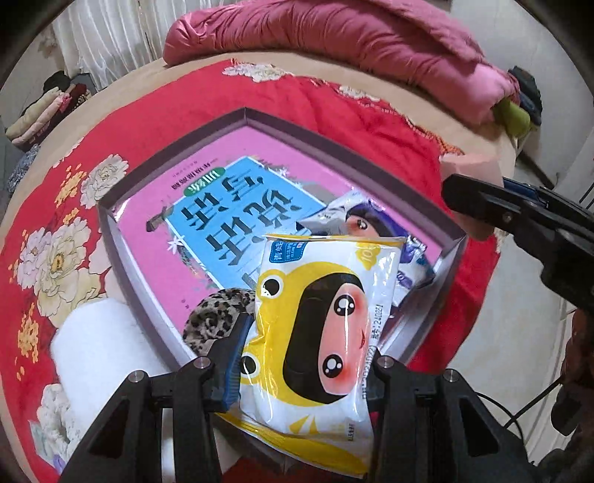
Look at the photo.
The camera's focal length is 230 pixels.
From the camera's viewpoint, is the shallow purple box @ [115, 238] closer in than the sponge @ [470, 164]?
no

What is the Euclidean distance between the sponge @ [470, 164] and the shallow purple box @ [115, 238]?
28.6 cm

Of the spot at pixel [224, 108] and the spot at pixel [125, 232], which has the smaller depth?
the spot at pixel [125, 232]

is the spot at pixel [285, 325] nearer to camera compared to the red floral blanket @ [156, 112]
yes

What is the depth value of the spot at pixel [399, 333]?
14.7 cm

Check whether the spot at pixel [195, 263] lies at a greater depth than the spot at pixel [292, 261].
yes

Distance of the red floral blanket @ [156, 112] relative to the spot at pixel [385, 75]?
54.2 cm

